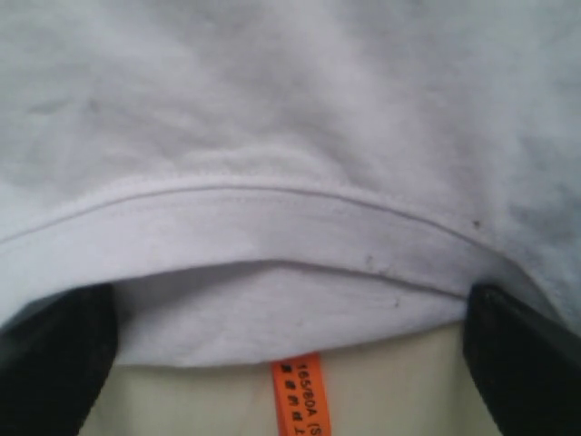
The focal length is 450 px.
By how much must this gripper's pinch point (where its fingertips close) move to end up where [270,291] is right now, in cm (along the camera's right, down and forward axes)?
(-0.7, -0.7, -0.1)

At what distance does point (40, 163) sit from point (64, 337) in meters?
0.041

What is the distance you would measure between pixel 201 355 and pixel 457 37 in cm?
10.0

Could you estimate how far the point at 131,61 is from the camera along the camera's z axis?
10.1 cm

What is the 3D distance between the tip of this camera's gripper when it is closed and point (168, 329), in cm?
3.4

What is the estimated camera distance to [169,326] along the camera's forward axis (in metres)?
0.120

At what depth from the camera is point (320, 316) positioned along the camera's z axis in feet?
0.389

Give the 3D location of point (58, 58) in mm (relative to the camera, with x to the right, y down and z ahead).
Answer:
(-51, -31, 100)

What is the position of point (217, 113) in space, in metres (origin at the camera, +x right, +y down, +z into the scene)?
(-0.017, -0.021, 0.109)

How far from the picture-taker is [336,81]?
10.5cm

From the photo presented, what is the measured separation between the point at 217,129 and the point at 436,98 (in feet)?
0.174

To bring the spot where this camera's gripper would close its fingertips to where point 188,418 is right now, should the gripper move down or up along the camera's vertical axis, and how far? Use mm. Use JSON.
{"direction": "down", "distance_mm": 32}

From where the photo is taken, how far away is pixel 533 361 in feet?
0.298

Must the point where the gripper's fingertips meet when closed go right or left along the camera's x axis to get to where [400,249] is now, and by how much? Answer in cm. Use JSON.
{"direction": "right", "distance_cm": 2.7}

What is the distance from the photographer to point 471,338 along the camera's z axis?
4.58 inches

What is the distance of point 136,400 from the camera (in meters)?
0.127

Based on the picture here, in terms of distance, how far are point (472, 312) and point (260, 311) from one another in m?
0.055

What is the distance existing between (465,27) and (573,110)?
0.032 m

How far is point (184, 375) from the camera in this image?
0.127m

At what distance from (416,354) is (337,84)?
7.6cm

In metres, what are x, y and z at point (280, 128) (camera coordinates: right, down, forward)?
(-0.002, -0.017, 0.111)

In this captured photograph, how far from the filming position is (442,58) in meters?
0.101
